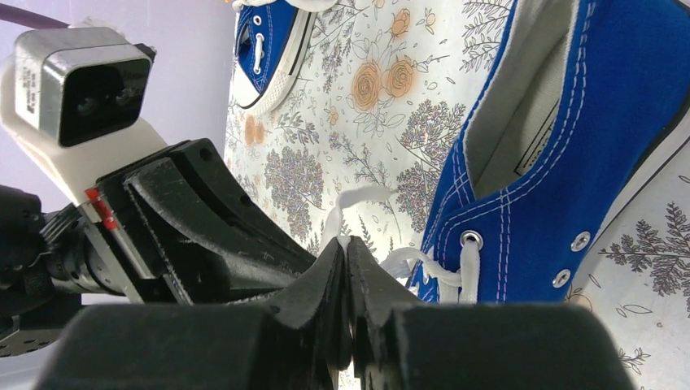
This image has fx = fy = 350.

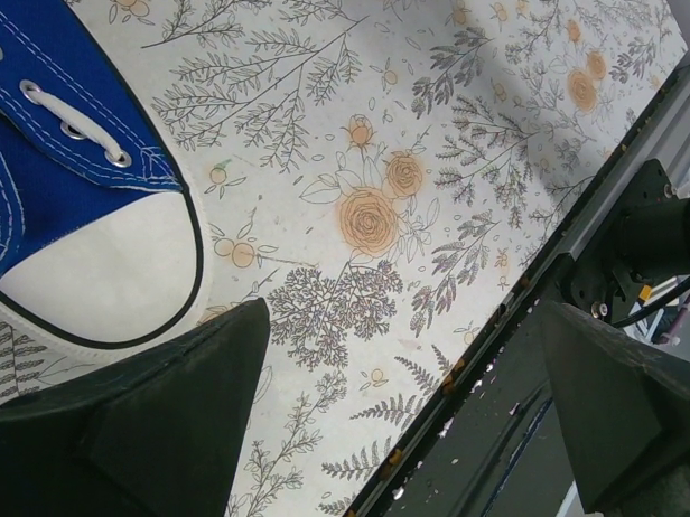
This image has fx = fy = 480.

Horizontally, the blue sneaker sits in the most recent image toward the left.
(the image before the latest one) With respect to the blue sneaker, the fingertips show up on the left side of the frame.
